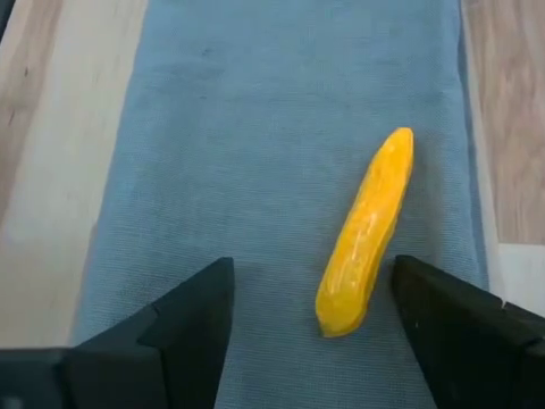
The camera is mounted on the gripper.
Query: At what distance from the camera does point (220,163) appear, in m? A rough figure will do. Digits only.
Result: 0.12
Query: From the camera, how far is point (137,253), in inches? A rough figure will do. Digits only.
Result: 4
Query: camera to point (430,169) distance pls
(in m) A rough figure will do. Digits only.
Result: 0.11
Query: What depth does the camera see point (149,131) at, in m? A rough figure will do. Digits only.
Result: 0.12
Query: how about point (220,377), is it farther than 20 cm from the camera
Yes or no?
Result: no
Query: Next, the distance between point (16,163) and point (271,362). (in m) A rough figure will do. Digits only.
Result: 0.11
